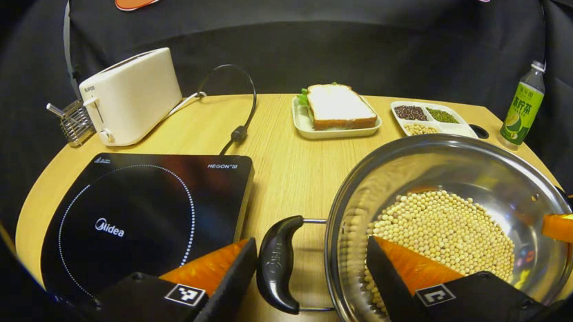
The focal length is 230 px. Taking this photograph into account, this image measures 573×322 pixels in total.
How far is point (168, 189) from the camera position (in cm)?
19.6

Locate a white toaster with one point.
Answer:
(130, 94)

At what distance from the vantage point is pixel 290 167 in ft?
0.91

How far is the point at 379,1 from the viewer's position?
0.35m

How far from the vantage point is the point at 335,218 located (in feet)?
0.46

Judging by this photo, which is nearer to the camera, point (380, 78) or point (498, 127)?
point (498, 127)

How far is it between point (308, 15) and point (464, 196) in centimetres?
50.2

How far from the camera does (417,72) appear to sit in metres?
0.46

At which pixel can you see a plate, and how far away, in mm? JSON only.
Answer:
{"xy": [336, 134], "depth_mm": 314}

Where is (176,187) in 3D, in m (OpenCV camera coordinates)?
(-0.110, 0.031, 0.198)

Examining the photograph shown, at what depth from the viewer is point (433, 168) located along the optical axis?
0.20m

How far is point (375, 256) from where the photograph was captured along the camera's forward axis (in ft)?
0.40

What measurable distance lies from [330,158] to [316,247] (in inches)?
5.48

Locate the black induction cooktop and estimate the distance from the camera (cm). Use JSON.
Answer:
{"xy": [147, 215], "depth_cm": 17.1}

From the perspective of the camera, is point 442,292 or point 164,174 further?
point 164,174

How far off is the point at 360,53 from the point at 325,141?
311 millimetres

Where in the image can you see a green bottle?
(524, 105)

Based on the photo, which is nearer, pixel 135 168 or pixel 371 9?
pixel 135 168

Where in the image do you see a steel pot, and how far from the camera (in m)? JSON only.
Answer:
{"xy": [499, 174], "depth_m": 0.159}

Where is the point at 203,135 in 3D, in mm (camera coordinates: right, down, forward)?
(-144, -47, 357)

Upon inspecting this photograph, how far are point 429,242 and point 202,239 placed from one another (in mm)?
194

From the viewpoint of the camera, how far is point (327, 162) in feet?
0.91
